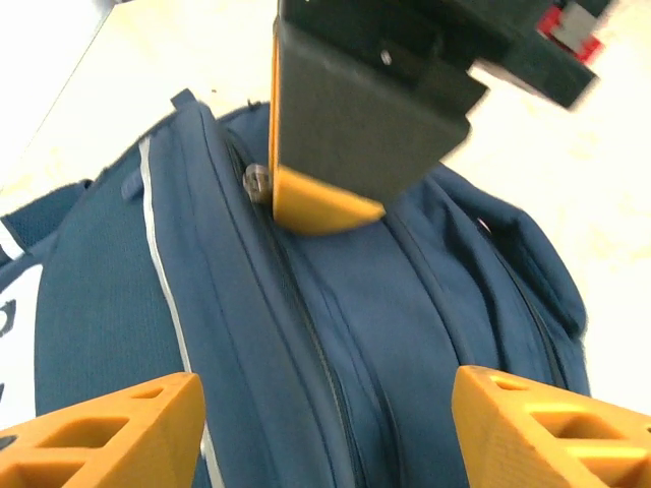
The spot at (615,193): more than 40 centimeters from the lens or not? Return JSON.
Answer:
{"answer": false}
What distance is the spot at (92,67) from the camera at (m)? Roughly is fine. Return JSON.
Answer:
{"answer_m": 0.53}
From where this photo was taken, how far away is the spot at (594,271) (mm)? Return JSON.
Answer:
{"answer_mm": 229}
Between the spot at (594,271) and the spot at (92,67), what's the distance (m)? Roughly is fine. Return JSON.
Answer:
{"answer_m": 0.61}
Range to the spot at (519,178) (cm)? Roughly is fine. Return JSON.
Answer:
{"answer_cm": 27}
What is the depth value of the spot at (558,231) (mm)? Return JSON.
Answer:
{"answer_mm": 246}
